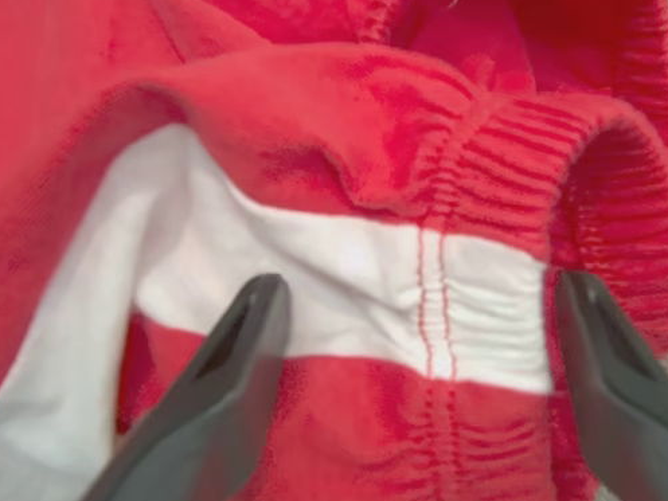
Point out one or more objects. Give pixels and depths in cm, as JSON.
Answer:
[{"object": "waistband", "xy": [476, 296], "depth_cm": 8.5}]

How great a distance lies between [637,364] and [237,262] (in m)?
0.058

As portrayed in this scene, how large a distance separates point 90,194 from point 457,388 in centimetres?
6.0

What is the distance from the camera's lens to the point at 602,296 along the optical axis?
9.1 cm

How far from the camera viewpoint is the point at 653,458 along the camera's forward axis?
6.9 cm

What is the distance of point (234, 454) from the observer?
0.083m

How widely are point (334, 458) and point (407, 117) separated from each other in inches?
1.92

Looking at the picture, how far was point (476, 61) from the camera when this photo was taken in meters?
0.132

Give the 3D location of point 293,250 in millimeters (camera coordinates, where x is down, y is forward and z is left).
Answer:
(0, 92, 5)

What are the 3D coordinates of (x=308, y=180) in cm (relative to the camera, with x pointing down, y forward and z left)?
(-0.9, 8.9, 0.3)

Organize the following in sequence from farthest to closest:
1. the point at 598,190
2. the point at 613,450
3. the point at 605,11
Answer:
the point at 605,11
the point at 598,190
the point at 613,450

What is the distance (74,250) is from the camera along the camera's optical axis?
4.08 inches

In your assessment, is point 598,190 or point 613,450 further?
point 598,190

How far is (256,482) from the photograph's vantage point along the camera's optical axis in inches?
3.96

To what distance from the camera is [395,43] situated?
0.417 feet

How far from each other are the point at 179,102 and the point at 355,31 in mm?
61

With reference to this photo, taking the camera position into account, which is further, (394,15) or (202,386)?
(394,15)

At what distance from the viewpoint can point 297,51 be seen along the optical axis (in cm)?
9.5
